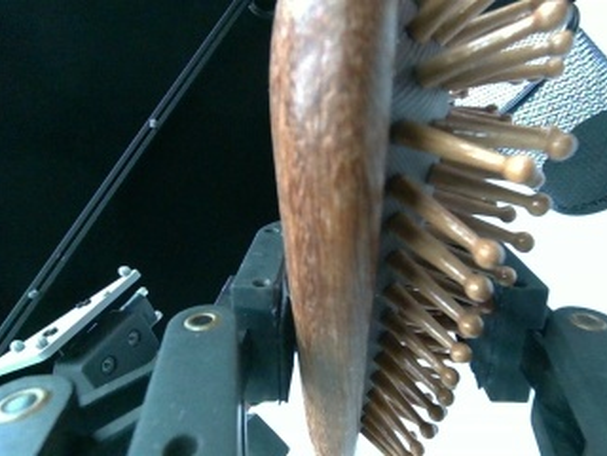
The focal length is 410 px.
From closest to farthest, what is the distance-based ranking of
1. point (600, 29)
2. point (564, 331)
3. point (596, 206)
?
point (564, 331) < point (596, 206) < point (600, 29)

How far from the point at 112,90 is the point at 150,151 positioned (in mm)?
189

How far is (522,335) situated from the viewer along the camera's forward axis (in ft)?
0.23

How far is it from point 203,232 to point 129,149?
12.81 inches

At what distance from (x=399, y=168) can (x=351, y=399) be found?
0.142 ft

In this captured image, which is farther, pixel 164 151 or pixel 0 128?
pixel 164 151

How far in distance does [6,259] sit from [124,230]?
28.4 cm

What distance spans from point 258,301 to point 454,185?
40 mm

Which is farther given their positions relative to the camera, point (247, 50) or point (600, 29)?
point (247, 50)

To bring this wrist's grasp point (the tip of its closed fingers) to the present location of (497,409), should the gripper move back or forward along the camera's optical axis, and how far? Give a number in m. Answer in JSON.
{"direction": "forward", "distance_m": 0.116}

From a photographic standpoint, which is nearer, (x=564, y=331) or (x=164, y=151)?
(x=564, y=331)

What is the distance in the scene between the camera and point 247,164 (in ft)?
4.57

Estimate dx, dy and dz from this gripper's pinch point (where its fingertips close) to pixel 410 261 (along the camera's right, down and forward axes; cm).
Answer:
(0.1, 0.0, -4.0)

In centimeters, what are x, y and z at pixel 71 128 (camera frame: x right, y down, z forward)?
(-62.4, -27.0, 116.3)

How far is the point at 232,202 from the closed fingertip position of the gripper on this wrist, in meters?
1.29

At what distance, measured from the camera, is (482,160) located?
0.185ft

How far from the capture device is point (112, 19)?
3.896ft

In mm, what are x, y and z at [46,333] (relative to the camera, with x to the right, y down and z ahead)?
(-129, 53, 218)

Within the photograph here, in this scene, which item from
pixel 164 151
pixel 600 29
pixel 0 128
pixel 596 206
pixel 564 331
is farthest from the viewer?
pixel 164 151

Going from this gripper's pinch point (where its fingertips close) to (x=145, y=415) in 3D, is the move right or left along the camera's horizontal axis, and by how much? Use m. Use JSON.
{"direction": "left", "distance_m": 0.038}

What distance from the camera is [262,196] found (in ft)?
4.66

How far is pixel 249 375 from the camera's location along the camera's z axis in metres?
0.08

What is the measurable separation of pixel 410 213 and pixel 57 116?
51.27 inches

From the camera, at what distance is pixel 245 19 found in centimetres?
137.8

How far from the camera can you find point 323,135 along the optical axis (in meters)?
0.05

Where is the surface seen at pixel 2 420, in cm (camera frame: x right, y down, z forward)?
(-3.8, 2.4, 5.5)

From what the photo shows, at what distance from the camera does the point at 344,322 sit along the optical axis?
6.3cm
